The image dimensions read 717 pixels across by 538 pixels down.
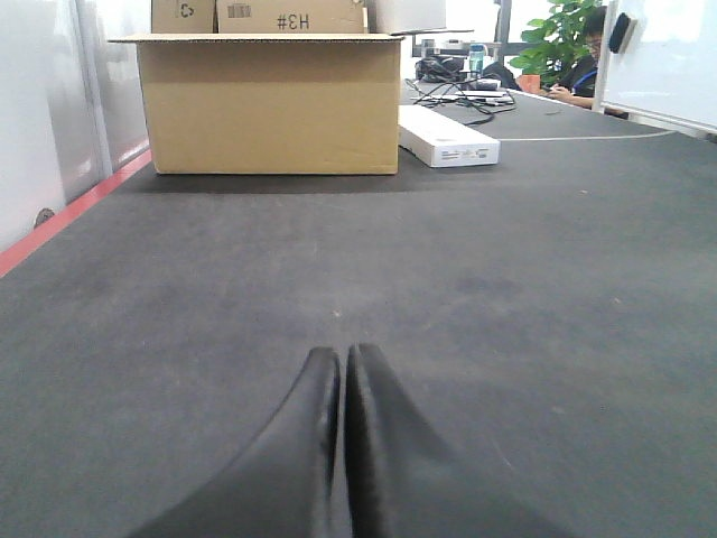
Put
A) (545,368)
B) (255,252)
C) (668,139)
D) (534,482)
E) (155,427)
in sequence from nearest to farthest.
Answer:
1. (534,482)
2. (155,427)
3. (545,368)
4. (255,252)
5. (668,139)

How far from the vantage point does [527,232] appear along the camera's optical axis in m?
0.735

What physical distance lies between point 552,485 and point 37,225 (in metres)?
0.769

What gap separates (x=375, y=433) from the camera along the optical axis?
8.3 cm

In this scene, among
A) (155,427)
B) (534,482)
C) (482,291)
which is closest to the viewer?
(534,482)

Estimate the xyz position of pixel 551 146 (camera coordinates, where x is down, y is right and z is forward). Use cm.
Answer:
(-22.6, 47.8, 128.4)

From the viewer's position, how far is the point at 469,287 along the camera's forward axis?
58.1 centimetres

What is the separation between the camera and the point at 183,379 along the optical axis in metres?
0.433

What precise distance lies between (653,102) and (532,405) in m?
1.464

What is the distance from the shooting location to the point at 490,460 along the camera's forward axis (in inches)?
13.80

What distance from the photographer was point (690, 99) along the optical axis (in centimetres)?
140.8

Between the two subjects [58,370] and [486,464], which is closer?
[486,464]

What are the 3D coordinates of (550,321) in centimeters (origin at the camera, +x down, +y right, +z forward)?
(7.1, 19.0, 51.4)

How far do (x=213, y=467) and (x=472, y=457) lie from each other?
16.1cm

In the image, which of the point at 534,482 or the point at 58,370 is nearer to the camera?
the point at 534,482

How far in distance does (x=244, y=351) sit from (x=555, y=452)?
0.815 feet

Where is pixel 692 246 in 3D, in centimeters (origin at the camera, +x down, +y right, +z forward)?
(0.2, 42.7, 68.6)

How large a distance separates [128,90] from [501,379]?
3.609 feet

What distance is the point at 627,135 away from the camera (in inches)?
54.97

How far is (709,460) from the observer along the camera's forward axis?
0.348 meters

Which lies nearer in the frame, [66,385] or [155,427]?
[155,427]

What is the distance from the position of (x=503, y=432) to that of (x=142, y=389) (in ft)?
0.862

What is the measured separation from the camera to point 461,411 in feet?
1.292
